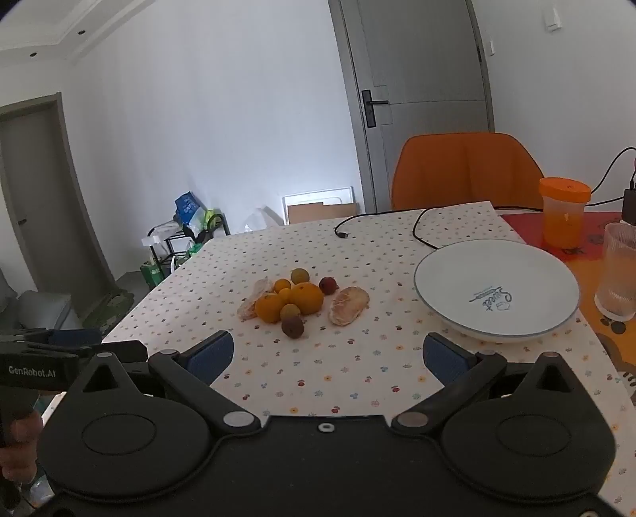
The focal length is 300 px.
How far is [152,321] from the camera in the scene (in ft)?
1.34

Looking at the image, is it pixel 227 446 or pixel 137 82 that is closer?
pixel 227 446

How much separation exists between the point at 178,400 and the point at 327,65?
183.2 centimetres

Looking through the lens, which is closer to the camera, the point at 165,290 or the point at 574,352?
the point at 574,352

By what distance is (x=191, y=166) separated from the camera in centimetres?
186.1

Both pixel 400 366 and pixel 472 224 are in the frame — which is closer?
pixel 400 366

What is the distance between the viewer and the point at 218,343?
0.374 feet

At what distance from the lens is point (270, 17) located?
133.1 cm

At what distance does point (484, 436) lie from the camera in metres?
0.05

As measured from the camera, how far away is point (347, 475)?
4.2cm

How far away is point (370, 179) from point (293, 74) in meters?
0.81

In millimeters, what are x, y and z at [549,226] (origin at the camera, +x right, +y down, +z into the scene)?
(371, -61, 392)

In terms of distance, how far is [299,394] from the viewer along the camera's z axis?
0.25 metres

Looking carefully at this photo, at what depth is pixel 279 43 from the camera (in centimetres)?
141.6

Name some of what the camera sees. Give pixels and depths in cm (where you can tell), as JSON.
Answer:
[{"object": "orange cup", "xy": [563, 211], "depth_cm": 35.5}, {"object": "clear glass", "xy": [620, 275]}, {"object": "empty white plate", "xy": [495, 289], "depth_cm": 32.4}]

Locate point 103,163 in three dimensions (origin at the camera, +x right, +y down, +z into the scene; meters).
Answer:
(-1.929, -0.858, 1.914)

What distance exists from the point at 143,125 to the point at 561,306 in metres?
2.47

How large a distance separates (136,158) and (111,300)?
125.8 cm
